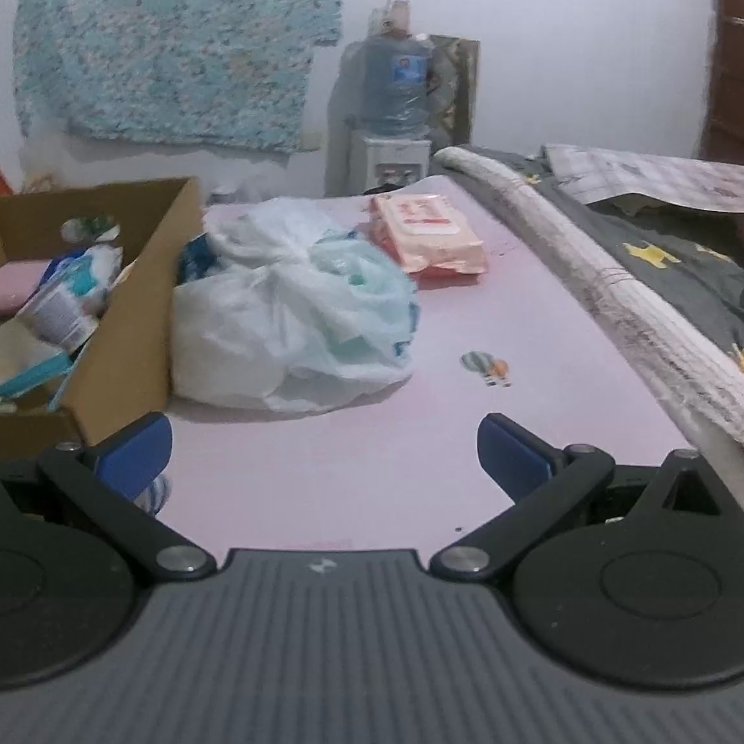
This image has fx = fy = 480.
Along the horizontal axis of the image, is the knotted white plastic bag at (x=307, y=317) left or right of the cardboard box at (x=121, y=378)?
right
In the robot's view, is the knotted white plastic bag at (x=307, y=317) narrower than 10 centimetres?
no
